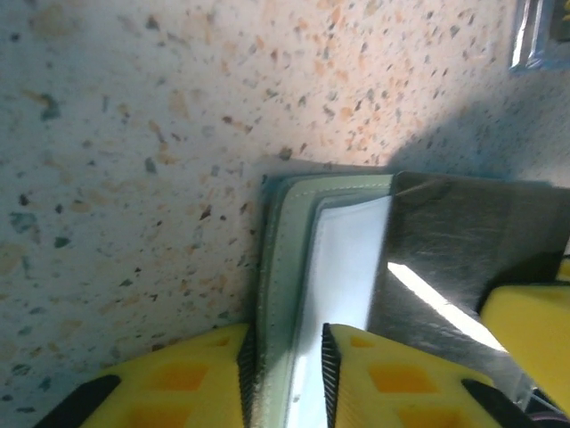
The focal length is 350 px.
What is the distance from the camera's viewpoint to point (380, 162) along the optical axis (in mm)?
104

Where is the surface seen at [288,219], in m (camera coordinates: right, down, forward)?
(0.001, 0.001, 0.082)

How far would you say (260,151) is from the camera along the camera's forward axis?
0.076m

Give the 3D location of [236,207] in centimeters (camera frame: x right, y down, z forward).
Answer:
(-1.1, -0.1, 7.6)

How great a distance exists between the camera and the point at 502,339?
0.107m

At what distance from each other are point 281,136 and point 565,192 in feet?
0.277

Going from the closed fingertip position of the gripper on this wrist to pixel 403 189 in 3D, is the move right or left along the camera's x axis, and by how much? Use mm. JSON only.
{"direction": "right", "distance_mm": 34}

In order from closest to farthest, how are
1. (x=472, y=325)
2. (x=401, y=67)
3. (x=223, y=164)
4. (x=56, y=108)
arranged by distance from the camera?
(x=56, y=108), (x=223, y=164), (x=401, y=67), (x=472, y=325)

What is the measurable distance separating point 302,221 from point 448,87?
72mm

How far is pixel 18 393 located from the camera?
0.061m

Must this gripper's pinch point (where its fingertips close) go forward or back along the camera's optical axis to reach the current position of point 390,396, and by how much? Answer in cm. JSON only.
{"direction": "back", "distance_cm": 3.6}

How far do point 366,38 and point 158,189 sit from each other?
0.199 feet

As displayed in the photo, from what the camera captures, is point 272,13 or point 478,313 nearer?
point 272,13

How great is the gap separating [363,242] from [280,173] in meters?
0.037

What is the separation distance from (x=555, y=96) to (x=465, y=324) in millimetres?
142

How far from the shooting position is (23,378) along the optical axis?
0.198ft

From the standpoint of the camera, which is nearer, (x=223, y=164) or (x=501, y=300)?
(x=223, y=164)

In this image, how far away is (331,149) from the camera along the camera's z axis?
0.089 meters

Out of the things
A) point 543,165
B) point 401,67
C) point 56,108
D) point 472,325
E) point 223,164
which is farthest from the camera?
point 543,165

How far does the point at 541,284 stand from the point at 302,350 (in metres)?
0.077

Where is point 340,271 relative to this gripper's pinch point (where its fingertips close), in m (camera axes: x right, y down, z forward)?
(0.015, -0.018, 0.006)

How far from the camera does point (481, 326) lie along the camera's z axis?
116 millimetres

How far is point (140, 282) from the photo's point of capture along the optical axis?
6.8 cm

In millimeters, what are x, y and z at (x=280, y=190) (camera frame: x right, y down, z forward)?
(-1, -5, 81)

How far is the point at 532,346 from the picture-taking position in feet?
0.329

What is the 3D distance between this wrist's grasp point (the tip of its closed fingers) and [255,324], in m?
0.011

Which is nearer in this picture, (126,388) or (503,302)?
(126,388)
